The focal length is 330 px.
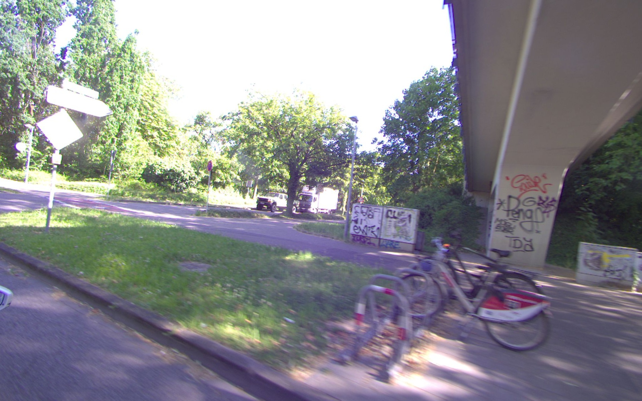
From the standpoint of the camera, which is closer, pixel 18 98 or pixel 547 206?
pixel 547 206

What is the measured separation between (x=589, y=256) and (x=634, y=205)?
31.5 feet

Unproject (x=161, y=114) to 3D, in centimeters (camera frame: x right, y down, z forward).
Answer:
(-2127, -1216, 4367)

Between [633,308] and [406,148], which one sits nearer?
[633,308]

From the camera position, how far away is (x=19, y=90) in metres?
27.8

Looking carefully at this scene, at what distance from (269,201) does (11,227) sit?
90.3 ft

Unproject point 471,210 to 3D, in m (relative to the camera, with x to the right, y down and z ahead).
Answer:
(8.69, 0.08, 19.26)

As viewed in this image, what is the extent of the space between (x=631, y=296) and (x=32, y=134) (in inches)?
1454

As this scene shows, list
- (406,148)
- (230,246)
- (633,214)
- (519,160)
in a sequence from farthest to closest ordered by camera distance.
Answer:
(406,148) → (633,214) → (519,160) → (230,246)

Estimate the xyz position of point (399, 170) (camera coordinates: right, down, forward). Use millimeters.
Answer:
(5449, -2688, 23465)

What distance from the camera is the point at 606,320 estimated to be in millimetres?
5414

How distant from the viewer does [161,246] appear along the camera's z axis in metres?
6.46

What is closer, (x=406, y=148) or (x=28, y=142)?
(x=406, y=148)

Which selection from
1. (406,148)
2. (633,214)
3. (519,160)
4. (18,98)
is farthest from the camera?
(18,98)

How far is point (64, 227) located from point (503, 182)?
471 inches

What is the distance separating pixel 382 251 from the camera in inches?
424

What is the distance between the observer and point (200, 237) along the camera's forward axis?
29.1 ft

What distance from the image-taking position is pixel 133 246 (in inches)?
258

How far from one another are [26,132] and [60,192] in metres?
13.5

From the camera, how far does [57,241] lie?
240 inches

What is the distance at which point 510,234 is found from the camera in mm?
10673

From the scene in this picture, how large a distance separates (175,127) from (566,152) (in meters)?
44.4

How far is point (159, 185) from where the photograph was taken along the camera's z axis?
106ft
